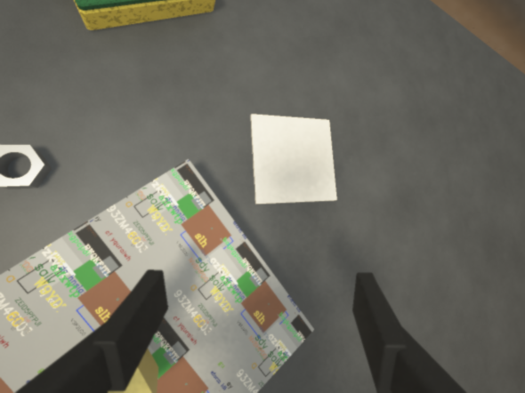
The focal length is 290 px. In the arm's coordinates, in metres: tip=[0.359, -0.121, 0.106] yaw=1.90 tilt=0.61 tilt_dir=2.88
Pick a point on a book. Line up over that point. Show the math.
Book: pixel (205, 287)
Where the gripper would land if lowered straight down: (232, 271)
Error right in the picture ≈ -0.017 m
Error up in the picture ≈ -0.009 m
Picture right, in the arm's axes = (cos(yaw), sin(yaw)) = (cos(1.90), sin(1.90)) = (-0.323, 0.946)
Picture up, in the arm's axes = (-sin(yaw), cos(yaw)) = (-0.946, -0.323)
Move = error right × picture right + error up × picture up = -0.017 × (-0.323, 0.946) + (-0.009) × (-0.946, -0.323) = (0.014, -0.013) m
Goal = tip + move = (0.359, -0.121) + (0.014, -0.013) = (0.373, -0.134) m
Length of the move = √(0.014² + (-0.013)²) = 0.019 m
Lined up before the move (within 0.02 m)? 0.019 < 0.02, so yes
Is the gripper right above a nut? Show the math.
Nut: pixel (35, 172)
Where the gripper would land if lowered straight down: (232, 271)
Error right in the picture ≈ -0.123 m
Error up in the picture ≈ 0.061 m
Picture right, in the arm's axes = (cos(yaw), sin(yaw)) = (cos(1.90), sin(1.90)) = (-0.323, 0.946)
Picture up, in the arm's axes = (-sin(yaw), cos(yaw)) = (-0.946, -0.323)
Move = error right × picture right + error up × picture up = -0.123 × (-0.323, 0.946) + 0.061 × (-0.946, -0.323) = (-0.018, -0.136) m
Goal = tip + move = (0.359, -0.121) + (-0.018, -0.136) = (0.341, -0.257) m
Length of the move = √((-0.018)² + (-0.136)²) = 0.137 m
Lined up (within 0.02 m)? 0.137 ≥ 0.02, so no
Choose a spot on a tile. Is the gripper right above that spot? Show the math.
Tile: pixel (292, 159)
Where the gripper would land if lowered straight down: (232, 271)
Error right in the picture ≈ 0.056 m
Error up in the picture ≈ 0.091 m
Picture right, in the arm's axes = (cos(yaw), sin(yaw)) = (cos(1.90), sin(1.90)) = (-0.323, 0.946)
Picture up, in the arm's axes = (-sin(yaw), cos(yaw)) = (-0.946, -0.323)
Move = error right × picture right + error up × picture up = 0.056 × (-0.323, 0.946) + 0.091 × (-0.946, -0.323) = (-0.104, 0.024) m
Goal = tip + move = (0.359, -0.121) + (-0.104, 0.024) = (0.255, -0.097) m
Length of the move = √((-0.104)² + 0.024²) = 0.107 m
Lined up (within 0.02 m)? 0.107 ≥ 0.02, so no
